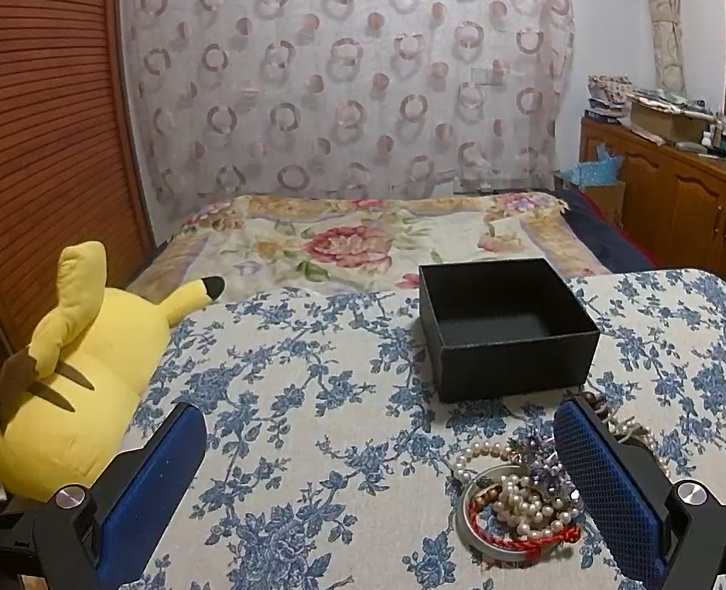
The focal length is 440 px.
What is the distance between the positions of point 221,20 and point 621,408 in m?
2.223

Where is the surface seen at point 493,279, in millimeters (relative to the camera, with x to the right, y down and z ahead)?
(127, -15, 410)

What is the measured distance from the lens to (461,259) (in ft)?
3.799

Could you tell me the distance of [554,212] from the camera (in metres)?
1.365

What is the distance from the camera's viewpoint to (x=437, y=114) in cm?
205.1

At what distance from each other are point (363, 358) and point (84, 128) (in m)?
1.015

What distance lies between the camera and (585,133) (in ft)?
6.747

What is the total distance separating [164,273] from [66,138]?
441mm

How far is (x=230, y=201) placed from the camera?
58.19 inches

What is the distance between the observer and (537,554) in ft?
0.668

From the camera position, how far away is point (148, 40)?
173.6cm

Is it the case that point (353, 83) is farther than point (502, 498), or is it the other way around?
point (353, 83)

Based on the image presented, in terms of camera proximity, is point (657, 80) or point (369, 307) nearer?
point (369, 307)

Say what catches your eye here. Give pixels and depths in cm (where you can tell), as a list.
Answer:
- floral-clothed table [312,368]: 37.8 cm
- open black box [505,331]
- wooden cabinet [719,211]: 117.2 cm
- bed [367,240]: 129.9 cm
- yellow plush toy [79,379]: 50.6 cm

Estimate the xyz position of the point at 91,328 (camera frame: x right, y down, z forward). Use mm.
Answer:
(-411, 54, 565)

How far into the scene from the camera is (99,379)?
528 millimetres

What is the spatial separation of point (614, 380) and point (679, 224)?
1.567 metres
